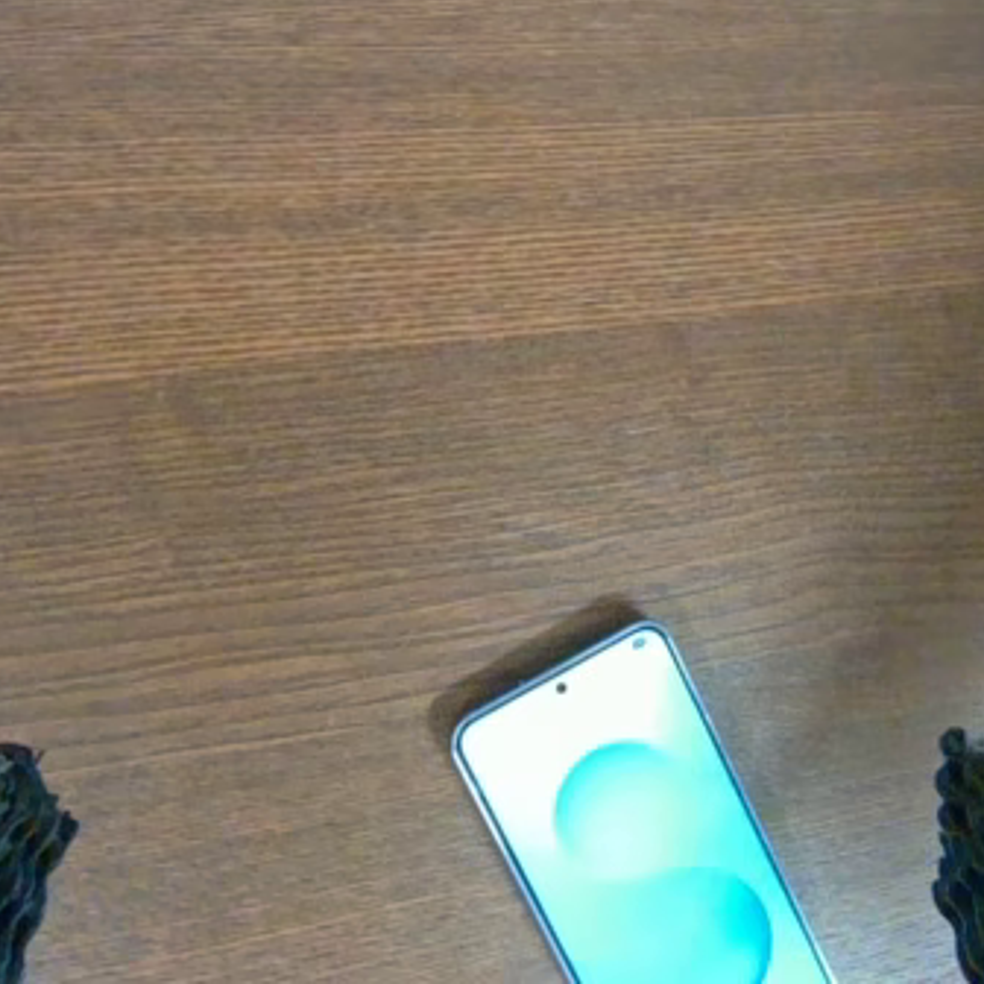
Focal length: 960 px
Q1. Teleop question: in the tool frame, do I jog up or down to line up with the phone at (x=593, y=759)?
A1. down

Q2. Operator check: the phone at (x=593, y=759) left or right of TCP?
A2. right

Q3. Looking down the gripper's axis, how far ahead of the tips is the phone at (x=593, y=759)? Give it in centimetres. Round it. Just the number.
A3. 13

